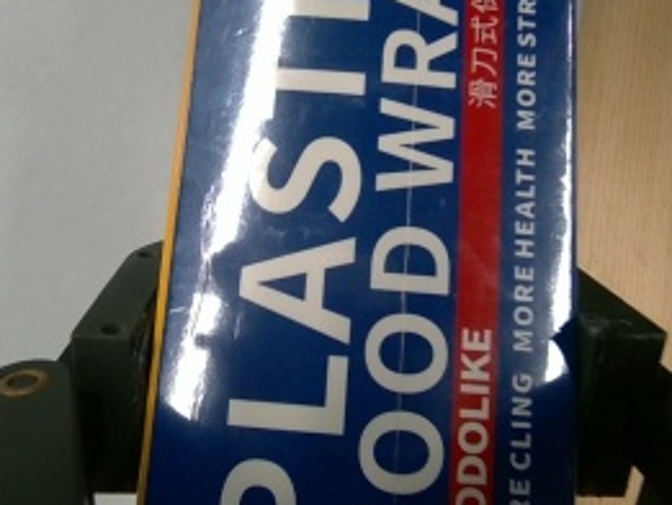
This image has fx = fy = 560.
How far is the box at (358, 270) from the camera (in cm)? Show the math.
True size: about 5.3 cm
Edges: (166, 270), (572, 270)
Size in pixels = 572 - 166 = 406 px
Distance from the camera = focal length * true size / size in pixels = 560 * 5.3 / 406 = 7.3 cm
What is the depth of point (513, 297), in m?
0.07
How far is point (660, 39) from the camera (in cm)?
23.1
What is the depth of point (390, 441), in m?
0.07
